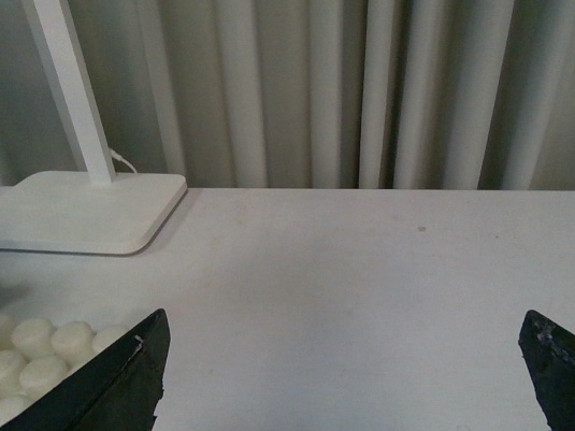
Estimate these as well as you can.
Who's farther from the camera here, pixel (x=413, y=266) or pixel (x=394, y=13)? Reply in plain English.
As for pixel (x=413, y=266) and pixel (x=394, y=13), the farther away is pixel (x=394, y=13).
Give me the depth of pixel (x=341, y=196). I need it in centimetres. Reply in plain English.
Measured from the camera, pixel (x=341, y=196) is 53.4 centimetres away.
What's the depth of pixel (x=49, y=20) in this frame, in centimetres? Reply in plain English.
In this image, the depth of pixel (x=49, y=20) is roughly 44.4 centimetres.
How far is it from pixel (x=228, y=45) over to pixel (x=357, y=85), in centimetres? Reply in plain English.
As the crow flies, pixel (x=228, y=45) to pixel (x=357, y=85) is 15.9 centimetres.
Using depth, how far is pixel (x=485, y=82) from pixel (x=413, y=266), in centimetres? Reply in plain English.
As the crow flies, pixel (x=485, y=82) to pixel (x=413, y=266) is 23.5 centimetres.
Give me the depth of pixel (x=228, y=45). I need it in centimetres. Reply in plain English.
From the lens, pixel (x=228, y=45) is about 50.2 centimetres away.
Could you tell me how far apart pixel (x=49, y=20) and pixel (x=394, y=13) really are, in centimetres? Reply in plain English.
Straight-line distance, pixel (x=49, y=20) to pixel (x=394, y=13): 36.0 centimetres.
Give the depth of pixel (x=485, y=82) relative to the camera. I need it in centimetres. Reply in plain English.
The z-distance from the camera to pixel (x=485, y=82) is 47.4 centimetres.
